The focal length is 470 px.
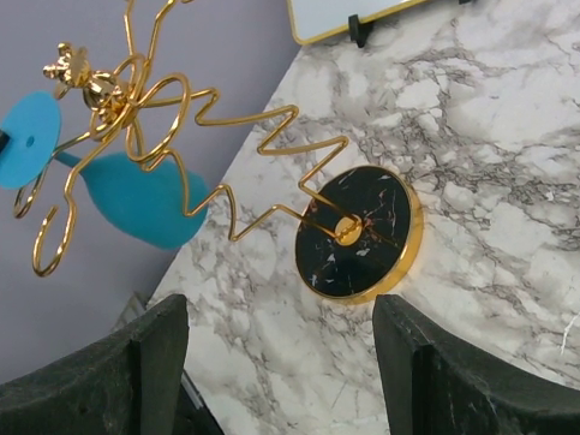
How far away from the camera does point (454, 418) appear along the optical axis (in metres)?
0.075

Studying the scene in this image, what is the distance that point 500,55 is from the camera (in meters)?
0.486

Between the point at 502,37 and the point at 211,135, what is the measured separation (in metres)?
0.432

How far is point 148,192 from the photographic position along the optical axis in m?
0.414

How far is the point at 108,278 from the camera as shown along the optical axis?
2.469ft

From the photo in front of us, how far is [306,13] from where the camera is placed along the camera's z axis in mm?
670

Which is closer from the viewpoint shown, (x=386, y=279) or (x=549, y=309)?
(x=549, y=309)

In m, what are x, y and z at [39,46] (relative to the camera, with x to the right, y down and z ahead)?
(-0.305, -0.208, 0.590)

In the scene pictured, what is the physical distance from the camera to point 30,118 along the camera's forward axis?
0.351 m

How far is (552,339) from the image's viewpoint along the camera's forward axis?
0.352m

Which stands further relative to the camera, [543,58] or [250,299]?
[250,299]

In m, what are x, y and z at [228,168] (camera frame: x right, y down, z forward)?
(-0.095, -0.075, 0.747)

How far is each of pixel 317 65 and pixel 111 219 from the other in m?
0.407

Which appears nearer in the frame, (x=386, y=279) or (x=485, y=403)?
(x=485, y=403)

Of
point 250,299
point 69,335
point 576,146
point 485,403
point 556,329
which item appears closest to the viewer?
point 485,403

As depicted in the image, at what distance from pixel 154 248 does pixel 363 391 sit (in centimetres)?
45.8

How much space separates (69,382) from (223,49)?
69.3 centimetres

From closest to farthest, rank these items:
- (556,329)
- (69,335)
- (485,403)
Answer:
(485,403)
(556,329)
(69,335)

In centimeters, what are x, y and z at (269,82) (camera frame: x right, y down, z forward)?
(-3.2, -21.6, 77.2)

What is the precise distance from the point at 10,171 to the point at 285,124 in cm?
38.2

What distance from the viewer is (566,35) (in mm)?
444

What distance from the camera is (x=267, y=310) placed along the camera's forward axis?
22.54 inches

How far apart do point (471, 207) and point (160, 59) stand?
46.8cm
